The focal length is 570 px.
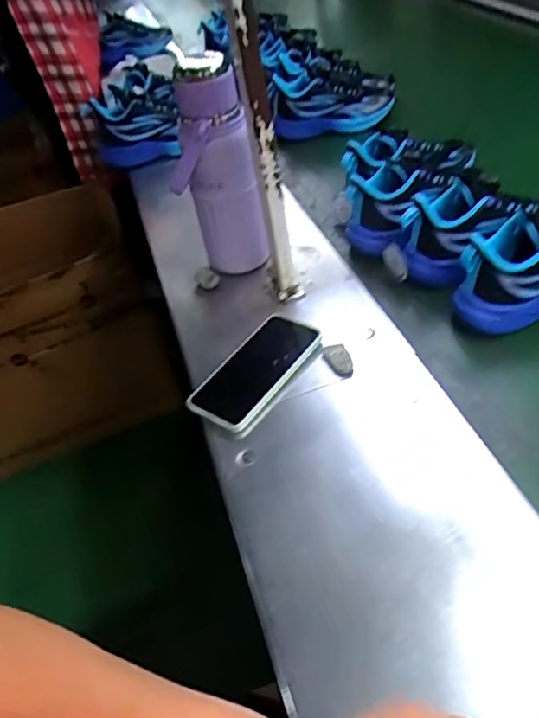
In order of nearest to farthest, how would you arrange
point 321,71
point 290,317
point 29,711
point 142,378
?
point 29,711
point 290,317
point 321,71
point 142,378

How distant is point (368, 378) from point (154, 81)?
0.814 m

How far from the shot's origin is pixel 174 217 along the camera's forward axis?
887mm

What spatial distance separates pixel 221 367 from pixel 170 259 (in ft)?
0.800

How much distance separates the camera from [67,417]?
4.912 ft

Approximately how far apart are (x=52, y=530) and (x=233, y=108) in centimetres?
135.6

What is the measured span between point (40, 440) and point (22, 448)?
0.050 metres

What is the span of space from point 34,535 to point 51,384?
0.484 m

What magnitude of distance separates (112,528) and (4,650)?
55.84 inches

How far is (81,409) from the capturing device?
1.492 meters

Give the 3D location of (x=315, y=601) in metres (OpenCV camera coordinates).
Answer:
(0.036, 0.192, 0.453)

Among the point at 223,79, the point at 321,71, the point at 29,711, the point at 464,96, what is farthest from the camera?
the point at 464,96

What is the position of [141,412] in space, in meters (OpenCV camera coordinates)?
(-0.348, 0.144, 1.554)

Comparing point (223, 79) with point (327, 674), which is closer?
point (327, 674)

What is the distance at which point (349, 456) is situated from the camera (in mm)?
543

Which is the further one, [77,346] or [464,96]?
[77,346]

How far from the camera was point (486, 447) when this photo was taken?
537 millimetres

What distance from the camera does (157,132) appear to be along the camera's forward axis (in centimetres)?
106.7

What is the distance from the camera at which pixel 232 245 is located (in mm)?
764

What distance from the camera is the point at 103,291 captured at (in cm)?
129.6

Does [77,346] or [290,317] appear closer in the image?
[290,317]

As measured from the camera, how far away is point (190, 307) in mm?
746

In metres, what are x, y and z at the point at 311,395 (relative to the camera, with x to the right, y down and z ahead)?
(0.045, 0.039, 0.604)
